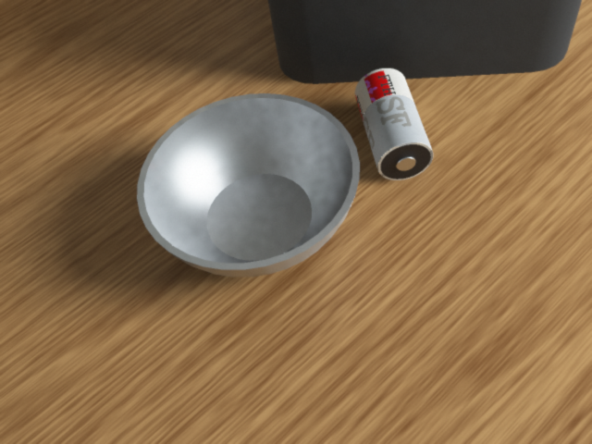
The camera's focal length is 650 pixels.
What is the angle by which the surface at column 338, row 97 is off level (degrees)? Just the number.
0
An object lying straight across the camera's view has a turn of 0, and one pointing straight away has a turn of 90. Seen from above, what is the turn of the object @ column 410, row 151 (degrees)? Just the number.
81
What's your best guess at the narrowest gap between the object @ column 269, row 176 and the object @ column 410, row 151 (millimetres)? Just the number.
16
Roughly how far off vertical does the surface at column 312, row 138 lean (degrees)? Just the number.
27
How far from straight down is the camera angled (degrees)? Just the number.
36
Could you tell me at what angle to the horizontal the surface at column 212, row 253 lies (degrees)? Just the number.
42
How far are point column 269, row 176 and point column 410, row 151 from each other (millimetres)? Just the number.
68
